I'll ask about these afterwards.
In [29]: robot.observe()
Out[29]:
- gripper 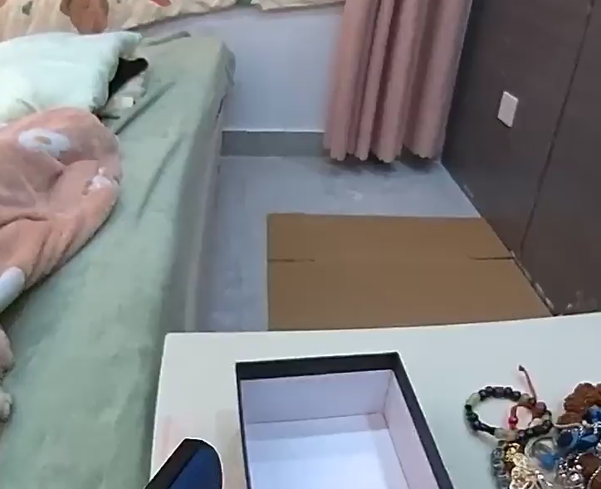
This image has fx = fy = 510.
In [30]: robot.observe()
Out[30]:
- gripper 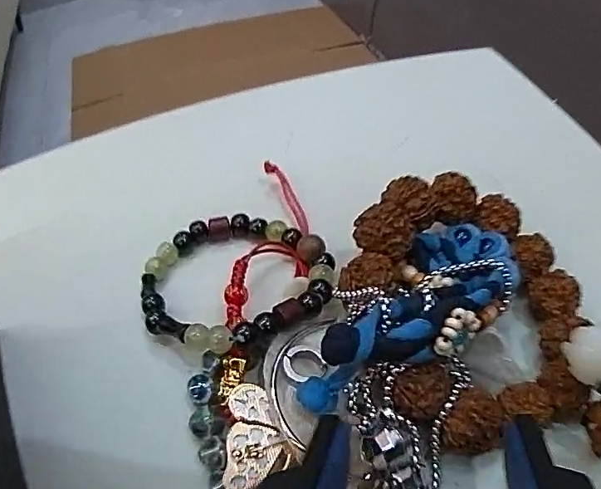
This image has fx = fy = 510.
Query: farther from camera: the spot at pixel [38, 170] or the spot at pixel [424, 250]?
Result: The spot at pixel [38, 170]
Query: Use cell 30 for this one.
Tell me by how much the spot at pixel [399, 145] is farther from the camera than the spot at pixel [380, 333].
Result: Approx. 0.095 m
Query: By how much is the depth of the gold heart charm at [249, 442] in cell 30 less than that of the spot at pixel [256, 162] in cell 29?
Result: 1.657 m
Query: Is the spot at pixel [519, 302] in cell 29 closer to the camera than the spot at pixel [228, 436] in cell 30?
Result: No
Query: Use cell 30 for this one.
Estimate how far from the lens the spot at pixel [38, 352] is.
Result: Approx. 0.153 m
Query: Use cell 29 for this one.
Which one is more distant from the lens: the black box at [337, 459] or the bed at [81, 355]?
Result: The bed
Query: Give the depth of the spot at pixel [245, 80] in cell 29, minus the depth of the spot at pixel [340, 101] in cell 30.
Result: 1.452 m
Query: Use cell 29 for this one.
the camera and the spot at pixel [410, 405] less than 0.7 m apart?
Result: Yes
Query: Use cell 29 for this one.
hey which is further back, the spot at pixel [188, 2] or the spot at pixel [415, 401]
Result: The spot at pixel [188, 2]
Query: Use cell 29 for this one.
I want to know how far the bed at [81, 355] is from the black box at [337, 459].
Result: Approx. 0.219 m
